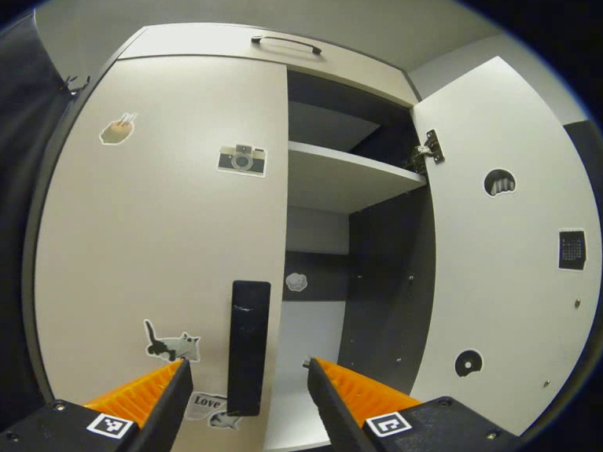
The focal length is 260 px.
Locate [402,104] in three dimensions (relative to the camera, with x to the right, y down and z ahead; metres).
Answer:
(0.184, -0.237, 0.365)

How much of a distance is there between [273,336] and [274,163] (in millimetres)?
183

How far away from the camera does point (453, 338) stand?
250 mm

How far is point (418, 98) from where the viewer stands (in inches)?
15.31

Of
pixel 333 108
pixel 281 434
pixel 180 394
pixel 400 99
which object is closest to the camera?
pixel 180 394

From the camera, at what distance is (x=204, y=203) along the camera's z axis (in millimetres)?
205

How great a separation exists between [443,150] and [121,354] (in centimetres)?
46.6

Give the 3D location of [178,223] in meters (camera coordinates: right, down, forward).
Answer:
(-0.102, -0.004, 0.194)

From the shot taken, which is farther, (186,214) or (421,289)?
(421,289)

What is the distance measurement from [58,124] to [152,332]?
0.28 metres

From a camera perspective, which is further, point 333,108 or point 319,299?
point 319,299

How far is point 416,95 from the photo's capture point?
387mm

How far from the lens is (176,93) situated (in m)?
0.22

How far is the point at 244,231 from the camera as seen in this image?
8.39 inches

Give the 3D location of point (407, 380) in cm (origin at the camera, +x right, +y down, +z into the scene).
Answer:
(18.6, 26.4, 30.3)

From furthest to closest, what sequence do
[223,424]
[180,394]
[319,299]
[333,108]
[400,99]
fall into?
[319,299]
[333,108]
[400,99]
[223,424]
[180,394]

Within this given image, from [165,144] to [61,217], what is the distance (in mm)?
129

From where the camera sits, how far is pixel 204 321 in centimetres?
18.4

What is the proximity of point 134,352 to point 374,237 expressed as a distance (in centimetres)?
44.9

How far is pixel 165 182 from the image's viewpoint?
196 mm

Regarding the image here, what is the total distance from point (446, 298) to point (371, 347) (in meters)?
0.22

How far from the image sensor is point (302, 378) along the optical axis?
1.553ft

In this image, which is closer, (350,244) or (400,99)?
(400,99)
